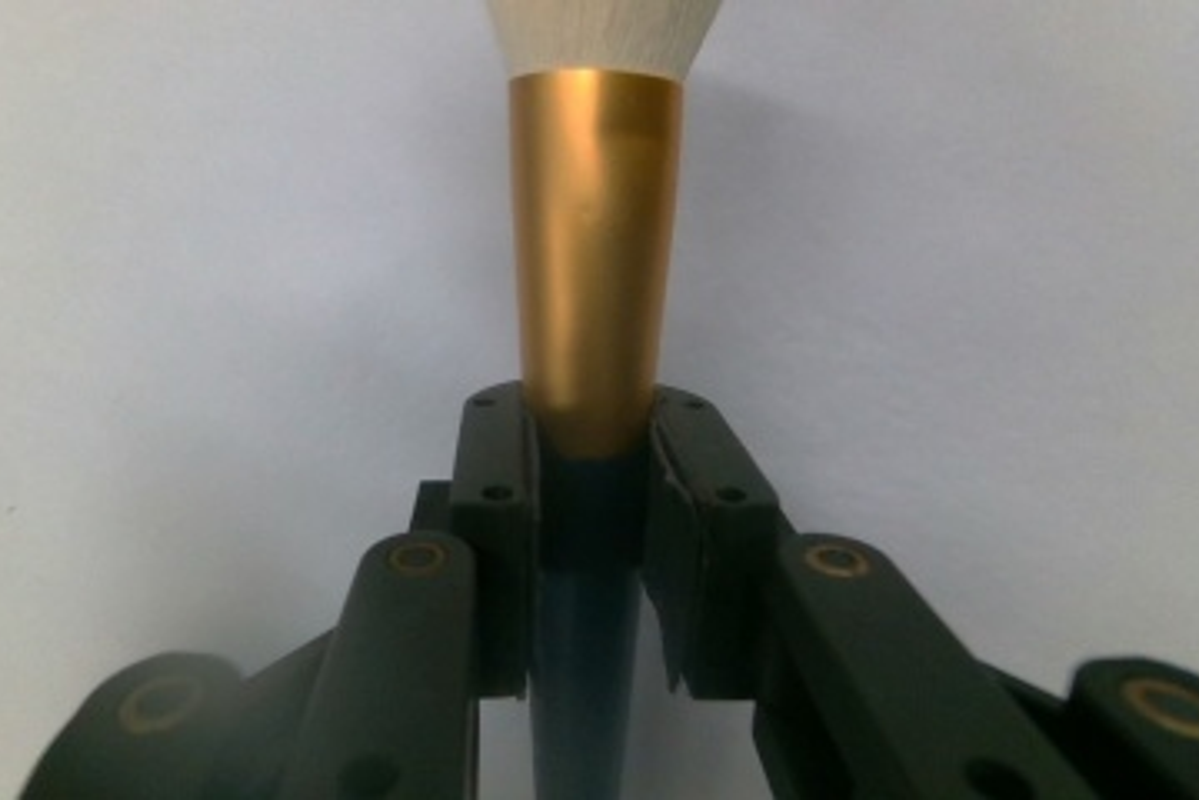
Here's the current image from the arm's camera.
Side to side, the width of the copper ferrule at (594, 118) is about 0.018 m.
From one end to the other, the copper ferrule at (594, 118) is roughly 0.045 m.
